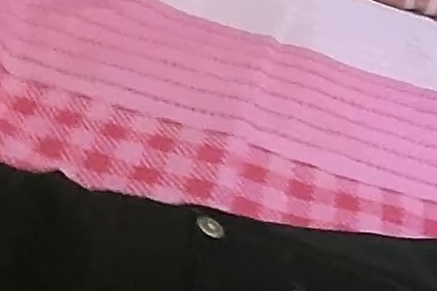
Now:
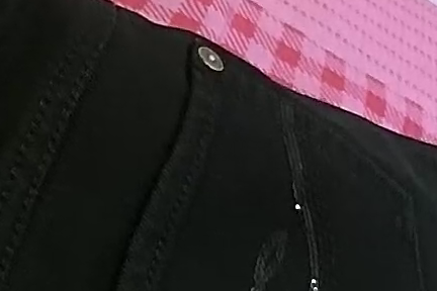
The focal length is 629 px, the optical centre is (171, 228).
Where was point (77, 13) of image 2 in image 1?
[86, 215]
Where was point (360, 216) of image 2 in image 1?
out of view
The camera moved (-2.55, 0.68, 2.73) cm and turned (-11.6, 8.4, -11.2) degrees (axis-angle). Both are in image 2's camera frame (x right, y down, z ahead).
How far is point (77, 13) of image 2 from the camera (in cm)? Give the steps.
Match in image 1: (86, 215)
Lens distortion: too large to triangulate
Depth ≈ 16.7 cm
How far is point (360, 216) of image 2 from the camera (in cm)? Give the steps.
Match in image 1: out of view, so can't triangulate
Depth ≈ 20.2 cm
